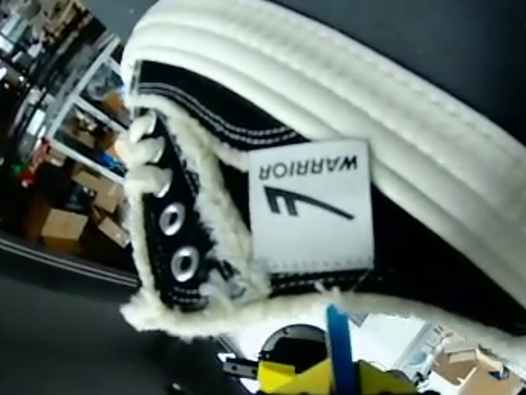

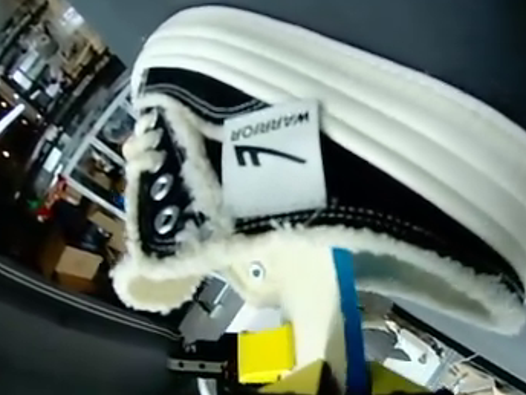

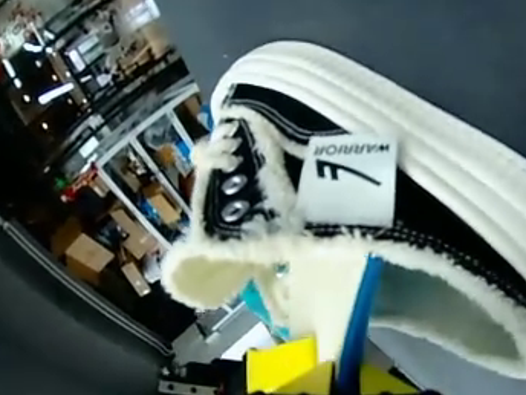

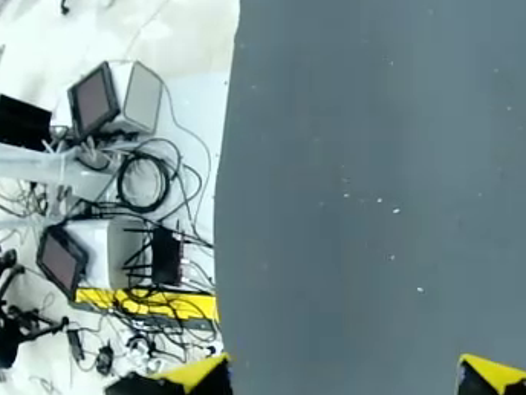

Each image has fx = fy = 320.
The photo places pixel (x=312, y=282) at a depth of 14.2 inches.
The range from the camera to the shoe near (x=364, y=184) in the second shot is 3.4 inches.
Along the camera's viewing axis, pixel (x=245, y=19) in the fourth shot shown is 16.6 inches out.
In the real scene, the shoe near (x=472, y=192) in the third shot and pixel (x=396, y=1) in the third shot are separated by 3.0 inches, point to point.
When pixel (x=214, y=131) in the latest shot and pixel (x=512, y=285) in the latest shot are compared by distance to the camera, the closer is pixel (x=512, y=285) in the latest shot.
